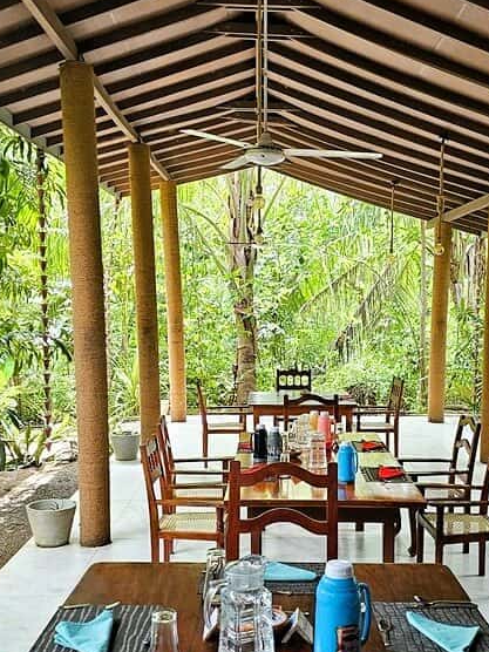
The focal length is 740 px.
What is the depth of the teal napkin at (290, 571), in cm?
235.9
